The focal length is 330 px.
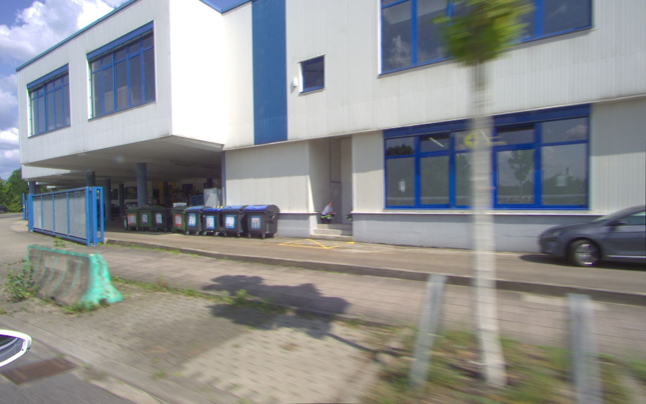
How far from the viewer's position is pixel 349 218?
549 inches

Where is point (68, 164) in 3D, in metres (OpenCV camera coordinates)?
(-18.90, -3.09, 24.52)

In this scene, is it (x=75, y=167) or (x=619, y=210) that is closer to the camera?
(x=619, y=210)

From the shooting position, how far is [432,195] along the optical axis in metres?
11.7

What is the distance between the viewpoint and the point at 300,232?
14.6 meters

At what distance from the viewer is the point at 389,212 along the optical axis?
12.4 meters

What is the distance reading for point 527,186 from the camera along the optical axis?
33.5ft

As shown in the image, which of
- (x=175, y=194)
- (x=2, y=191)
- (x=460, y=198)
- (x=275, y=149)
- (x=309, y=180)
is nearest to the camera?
(x=460, y=198)

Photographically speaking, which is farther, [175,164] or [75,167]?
[75,167]

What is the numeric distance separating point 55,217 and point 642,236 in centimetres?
2116

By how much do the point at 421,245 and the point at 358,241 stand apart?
2.49 meters

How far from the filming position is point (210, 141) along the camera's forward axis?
15720mm

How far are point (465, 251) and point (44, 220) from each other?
20053 mm

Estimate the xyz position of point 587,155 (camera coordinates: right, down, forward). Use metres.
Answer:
(7.53, -1.43, 9.41)

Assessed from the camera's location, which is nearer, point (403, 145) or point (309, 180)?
point (309, 180)

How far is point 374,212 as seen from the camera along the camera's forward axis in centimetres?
1277

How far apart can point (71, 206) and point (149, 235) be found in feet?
11.7

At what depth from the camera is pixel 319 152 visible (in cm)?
1504

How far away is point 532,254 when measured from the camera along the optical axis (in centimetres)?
1002

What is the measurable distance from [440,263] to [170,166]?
24.2 meters

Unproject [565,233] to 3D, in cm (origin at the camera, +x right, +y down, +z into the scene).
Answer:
(579, 57, 789)

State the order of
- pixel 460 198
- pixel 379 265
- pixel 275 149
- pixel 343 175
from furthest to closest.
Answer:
pixel 343 175, pixel 275 149, pixel 460 198, pixel 379 265

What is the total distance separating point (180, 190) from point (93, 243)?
28.7 m
